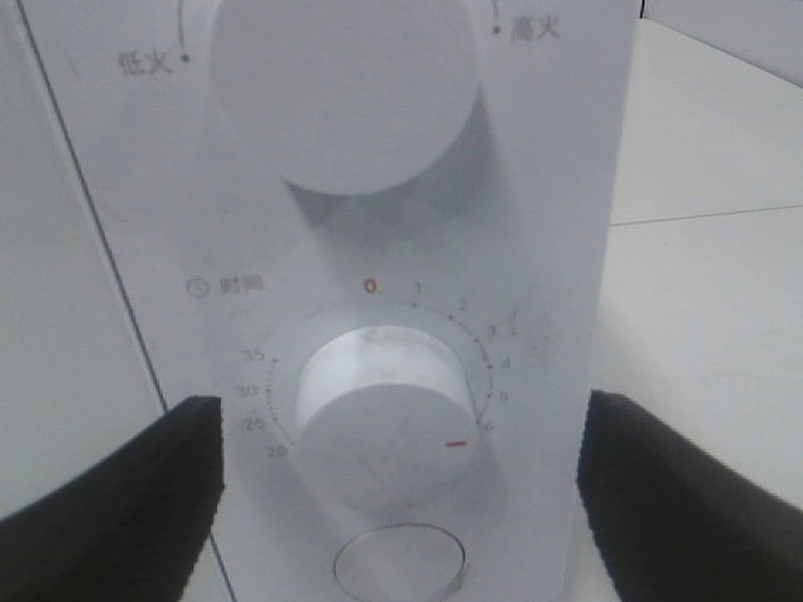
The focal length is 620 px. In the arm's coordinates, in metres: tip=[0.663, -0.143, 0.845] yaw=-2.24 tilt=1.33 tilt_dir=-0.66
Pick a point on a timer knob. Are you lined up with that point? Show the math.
Timer knob: pixel (385, 423)
Where the gripper would land if lowered straight down: (401, 439)
Gap right in the picture ≈ -0.003 m
Gap up in the picture ≈ 0.001 m
Picture right, in the arm's axes = (cos(yaw), sin(yaw)) = (cos(-2.24), sin(-2.24)) = (-0.620, -0.784)
Picture up, in the arm's axes = (-sin(yaw), cos(yaw)) = (0.784, -0.620)
Move = gap right × picture right + gap up × picture up = -0.003 × (-0.620, -0.784) + 0.001 × (0.784, -0.620) = (0.003, 0.002) m
New position = tip + move = (0.663, -0.143) + (0.003, 0.002) = (0.666, -0.141) m
Length of the move = √(0.003² + 0.002²) = 0.004 m
Lined up (within 0.02 m)? 0.004 < 0.02, so yes
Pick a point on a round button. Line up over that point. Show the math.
Round button: pixel (399, 563)
Where the gripper would land if lowered straight down: (401, 439)
Gap right in the picture ≈ -0.003 m
Gap up in the picture ≈ 0.015 m (as if seen from straight overhead; perspective puts the point's pixel below the landing spot)
Picture right, in the arm's axes = (cos(yaw), sin(yaw)) = (cos(-2.24), sin(-2.24)) = (-0.620, -0.784)
Picture up, in the arm's axes = (-sin(yaw), cos(yaw)) = (0.784, -0.620)
Move = gap right × picture right + gap up × picture up = -0.003 × (-0.620, -0.784) + 0.015 × (0.784, -0.620) = (0.014, -0.007) m
New position = tip + move = (0.663, -0.143) + (0.014, -0.007) = (0.677, -0.150) m
Length of the move = √(0.014² + (-0.007)²) = 0.016 m
Lined up before moving (within 0.02 m)? 0.016 < 0.02, so yes
